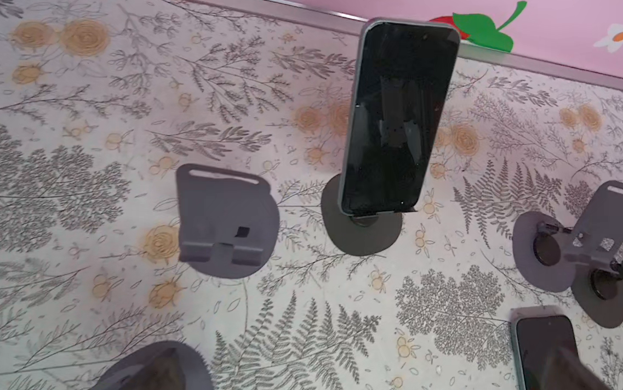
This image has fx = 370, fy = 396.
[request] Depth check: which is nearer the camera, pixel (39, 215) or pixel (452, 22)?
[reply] pixel (39, 215)
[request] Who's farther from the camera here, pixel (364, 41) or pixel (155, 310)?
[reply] pixel (155, 310)
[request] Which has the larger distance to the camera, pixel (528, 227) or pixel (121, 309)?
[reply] pixel (528, 227)
